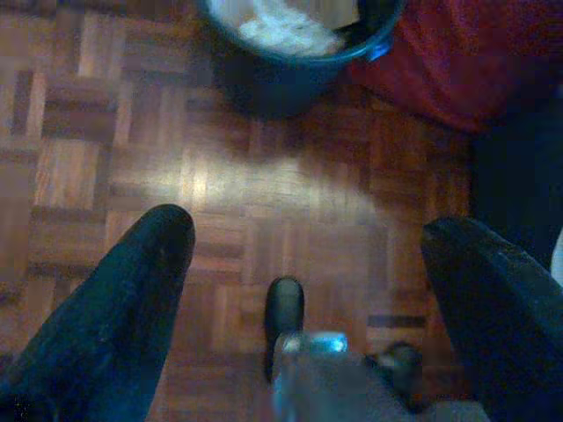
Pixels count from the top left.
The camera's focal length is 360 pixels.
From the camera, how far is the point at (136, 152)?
632 millimeters
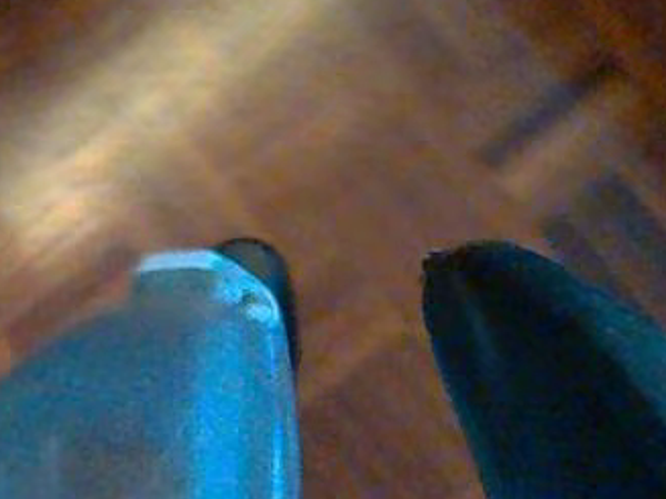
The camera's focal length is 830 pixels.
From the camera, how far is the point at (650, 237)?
683 millimeters
